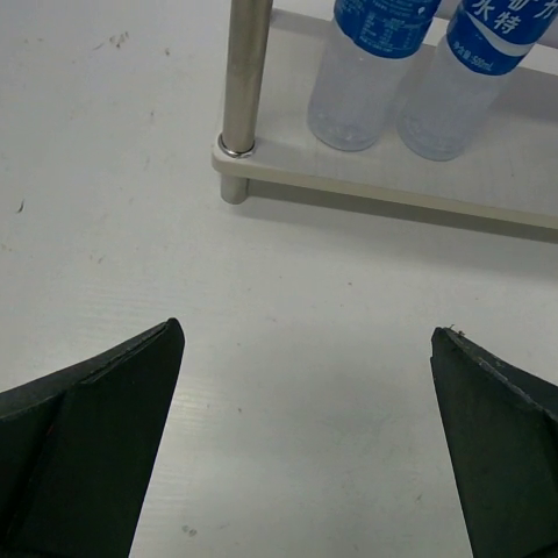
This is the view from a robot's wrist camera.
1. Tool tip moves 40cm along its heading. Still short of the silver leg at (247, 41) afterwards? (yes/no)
No
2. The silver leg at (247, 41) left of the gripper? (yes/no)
Yes
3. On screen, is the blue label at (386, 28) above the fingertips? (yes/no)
Yes.
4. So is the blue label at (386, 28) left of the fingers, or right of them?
Confirmed: right.
